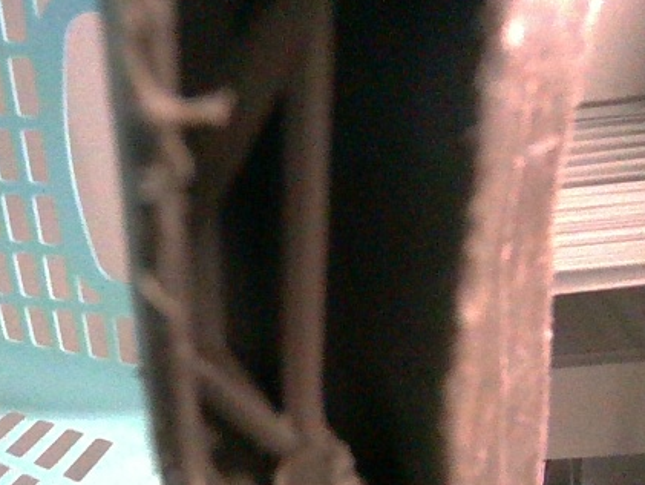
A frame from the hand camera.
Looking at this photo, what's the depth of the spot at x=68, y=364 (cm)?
~27.7 centimetres
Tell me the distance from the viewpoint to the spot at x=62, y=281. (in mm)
~267 millimetres
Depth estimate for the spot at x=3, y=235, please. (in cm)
~26.3 centimetres
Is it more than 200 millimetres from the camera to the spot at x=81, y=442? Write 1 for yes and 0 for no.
1
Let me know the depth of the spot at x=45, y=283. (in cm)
~26.9 centimetres
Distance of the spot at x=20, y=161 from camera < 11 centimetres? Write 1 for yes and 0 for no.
0
